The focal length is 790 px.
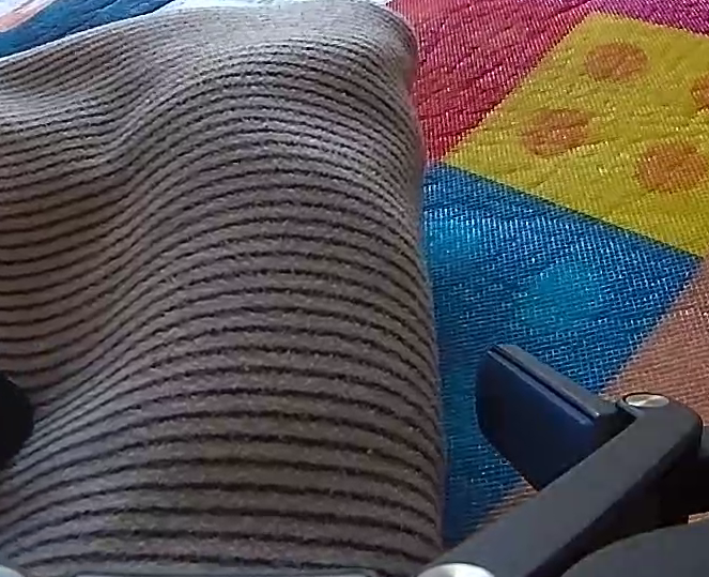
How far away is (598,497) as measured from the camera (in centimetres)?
7.8

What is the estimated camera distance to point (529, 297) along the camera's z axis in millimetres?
201

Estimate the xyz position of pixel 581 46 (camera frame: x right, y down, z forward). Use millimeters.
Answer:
(86, -85, 278)

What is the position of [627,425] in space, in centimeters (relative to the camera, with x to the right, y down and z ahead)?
(3.4, 1.8, 9.6)

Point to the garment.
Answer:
[168, 209]

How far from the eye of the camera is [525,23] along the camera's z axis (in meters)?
0.300

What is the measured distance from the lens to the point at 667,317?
7.20 inches

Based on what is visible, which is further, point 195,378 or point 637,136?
point 637,136

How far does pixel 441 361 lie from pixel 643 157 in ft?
0.301

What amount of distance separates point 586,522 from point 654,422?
0.91 inches

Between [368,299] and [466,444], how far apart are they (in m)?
0.058

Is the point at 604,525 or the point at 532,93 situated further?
the point at 532,93

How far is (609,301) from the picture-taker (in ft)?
0.632

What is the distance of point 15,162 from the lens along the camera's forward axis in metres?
0.172

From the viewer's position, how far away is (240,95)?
16.2cm

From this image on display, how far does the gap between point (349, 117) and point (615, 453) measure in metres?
0.100

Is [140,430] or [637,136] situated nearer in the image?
[140,430]

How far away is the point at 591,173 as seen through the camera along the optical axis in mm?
230
